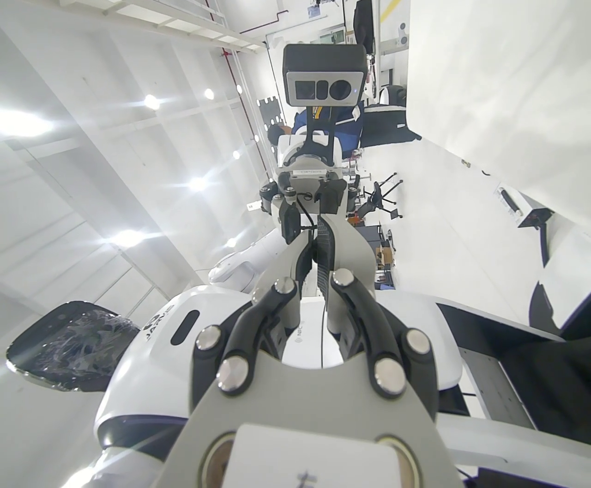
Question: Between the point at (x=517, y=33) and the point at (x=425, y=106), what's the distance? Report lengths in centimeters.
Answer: 25.7 cm.

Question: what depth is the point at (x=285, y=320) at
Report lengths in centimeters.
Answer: 8.2 cm.

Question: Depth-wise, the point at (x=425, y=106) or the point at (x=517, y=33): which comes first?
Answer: The point at (x=517, y=33).

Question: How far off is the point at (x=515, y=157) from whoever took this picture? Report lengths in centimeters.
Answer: 23.3 cm.

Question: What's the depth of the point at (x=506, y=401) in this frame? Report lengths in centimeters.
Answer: 43.5 cm.

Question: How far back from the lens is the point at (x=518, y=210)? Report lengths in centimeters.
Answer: 97.1 cm.

